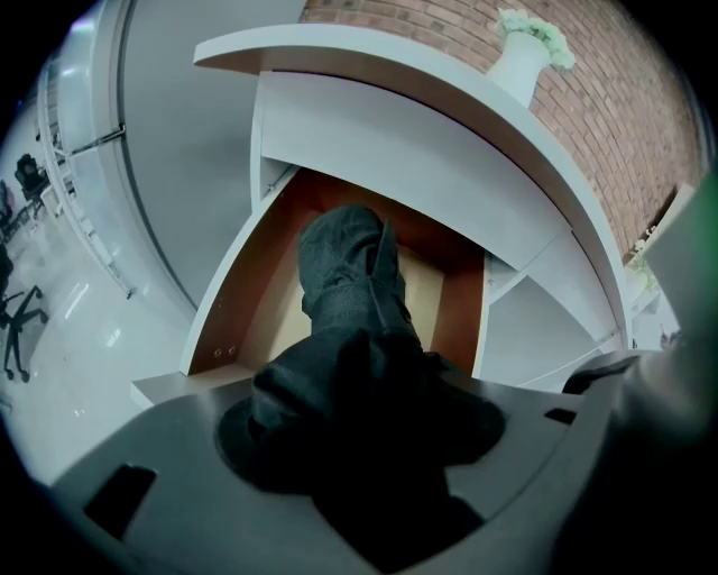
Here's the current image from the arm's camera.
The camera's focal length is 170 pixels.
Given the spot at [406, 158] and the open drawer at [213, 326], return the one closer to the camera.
the spot at [406, 158]

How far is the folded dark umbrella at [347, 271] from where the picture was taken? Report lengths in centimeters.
~11.7 centimeters

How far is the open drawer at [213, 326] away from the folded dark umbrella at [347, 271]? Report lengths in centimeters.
~14.5 centimeters

